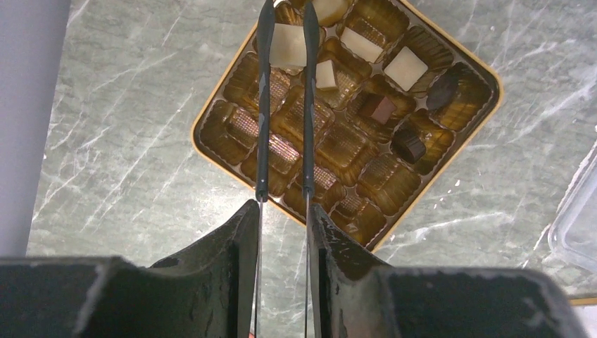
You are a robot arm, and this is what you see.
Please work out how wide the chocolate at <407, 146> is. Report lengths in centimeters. 3.0 cm.
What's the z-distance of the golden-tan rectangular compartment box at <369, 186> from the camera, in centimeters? 25.0 cm.
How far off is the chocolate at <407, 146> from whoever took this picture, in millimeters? 243 mm.
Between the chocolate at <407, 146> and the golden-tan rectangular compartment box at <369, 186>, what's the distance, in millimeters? 44 mm.
